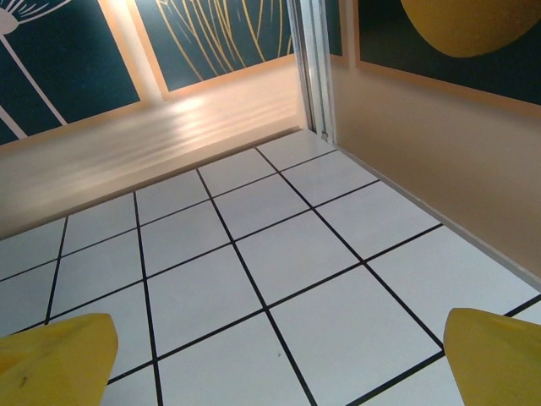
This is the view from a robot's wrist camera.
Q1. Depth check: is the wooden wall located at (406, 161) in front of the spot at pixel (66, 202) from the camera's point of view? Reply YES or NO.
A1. YES

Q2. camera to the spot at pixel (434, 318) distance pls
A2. In camera coordinates, the spot at pixel (434, 318) has a depth of 0.254 m.

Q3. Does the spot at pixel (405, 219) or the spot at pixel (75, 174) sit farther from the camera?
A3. Comparing how far the spot at pixel (405, 219) and the spot at pixel (75, 174) are from the camera, the farther is the spot at pixel (75, 174).

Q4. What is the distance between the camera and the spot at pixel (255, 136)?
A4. Measured from the camera, the spot at pixel (255, 136) is 0.580 m away.

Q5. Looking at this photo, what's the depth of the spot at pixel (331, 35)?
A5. The spot at pixel (331, 35) has a depth from the camera of 0.495 m.

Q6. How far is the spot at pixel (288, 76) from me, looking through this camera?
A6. Measured from the camera, the spot at pixel (288, 76) is 0.552 m away.

